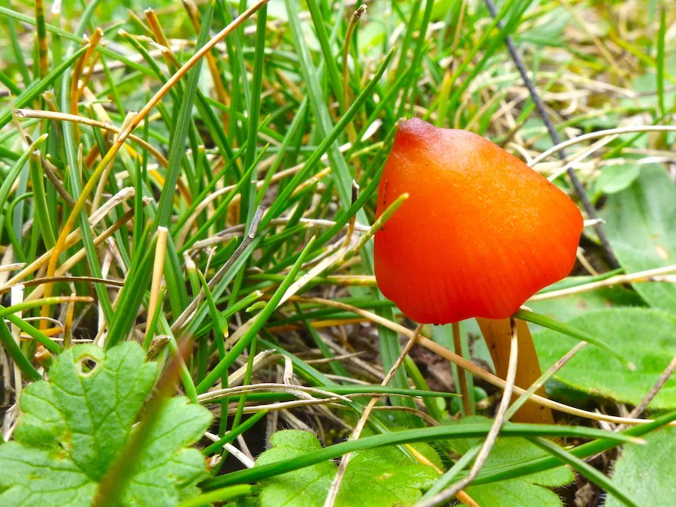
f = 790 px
* **object width the orange mushroom at (x=472, y=238):** 3 centimetres.
* **point-to-point distance the orange mushroom at (x=472, y=238)–the blade of grass curving at (x=405, y=440):** 3 centimetres.
